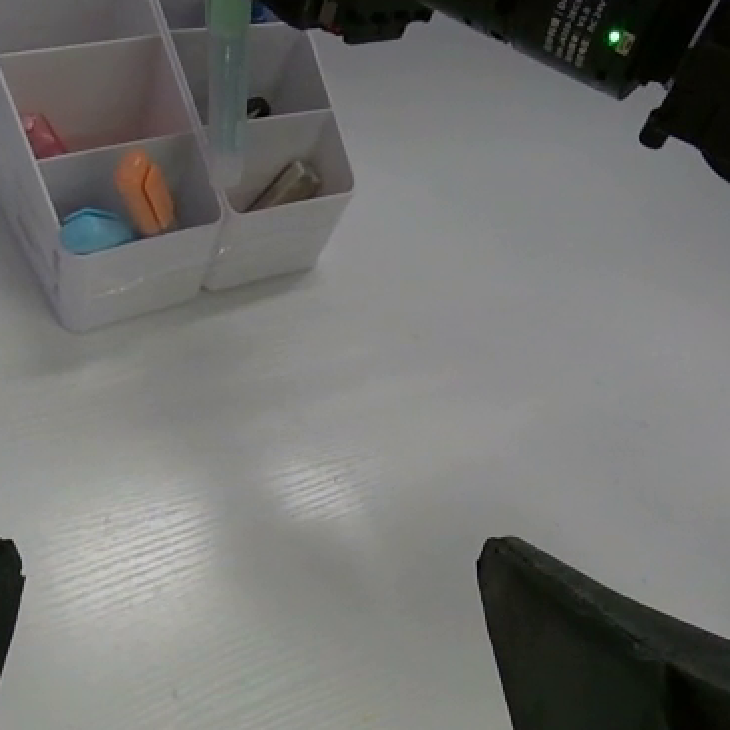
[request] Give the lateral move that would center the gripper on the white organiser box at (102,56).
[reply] I'd say 8.7 cm left.
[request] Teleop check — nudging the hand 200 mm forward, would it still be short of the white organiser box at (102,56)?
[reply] Yes
